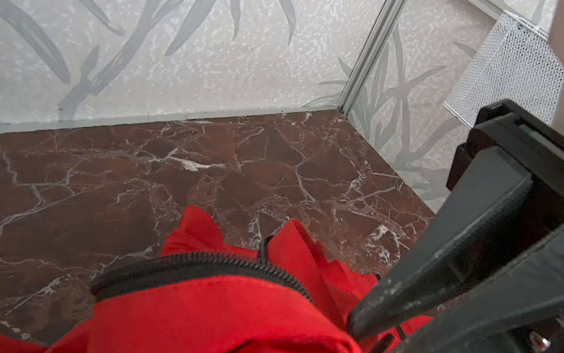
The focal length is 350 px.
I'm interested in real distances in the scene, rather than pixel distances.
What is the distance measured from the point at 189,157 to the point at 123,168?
0.309 ft

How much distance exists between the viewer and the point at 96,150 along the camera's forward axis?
54.0 centimetres

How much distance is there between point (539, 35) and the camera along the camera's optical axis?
1.795ft

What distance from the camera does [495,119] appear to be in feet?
0.425

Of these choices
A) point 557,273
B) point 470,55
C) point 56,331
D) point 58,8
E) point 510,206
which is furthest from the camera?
point 470,55

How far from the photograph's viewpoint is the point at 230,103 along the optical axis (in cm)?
74.4

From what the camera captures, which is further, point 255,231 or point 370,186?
point 370,186

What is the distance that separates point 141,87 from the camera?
0.621m

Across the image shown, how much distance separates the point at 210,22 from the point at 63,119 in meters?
0.254

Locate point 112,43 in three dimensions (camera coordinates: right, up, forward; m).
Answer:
(-0.228, 0.173, 0.553)

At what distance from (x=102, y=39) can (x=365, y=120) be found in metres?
0.603

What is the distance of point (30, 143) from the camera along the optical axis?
1.692 feet

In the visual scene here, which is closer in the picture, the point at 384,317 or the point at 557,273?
the point at 557,273

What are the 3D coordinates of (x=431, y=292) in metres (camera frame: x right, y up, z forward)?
(0.058, -0.042, 0.124)

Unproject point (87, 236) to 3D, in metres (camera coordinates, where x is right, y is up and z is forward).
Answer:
(-0.213, -0.065, 0.447)

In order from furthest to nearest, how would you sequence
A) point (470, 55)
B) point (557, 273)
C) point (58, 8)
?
point (470, 55) > point (58, 8) > point (557, 273)

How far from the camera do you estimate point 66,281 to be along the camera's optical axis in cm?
40.6

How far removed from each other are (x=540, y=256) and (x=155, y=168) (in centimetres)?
52.5

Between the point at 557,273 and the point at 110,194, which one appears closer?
the point at 557,273

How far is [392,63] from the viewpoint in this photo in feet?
2.720

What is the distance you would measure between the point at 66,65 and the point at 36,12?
71mm

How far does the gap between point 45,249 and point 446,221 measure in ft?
1.429

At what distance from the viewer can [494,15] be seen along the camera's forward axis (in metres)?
0.607
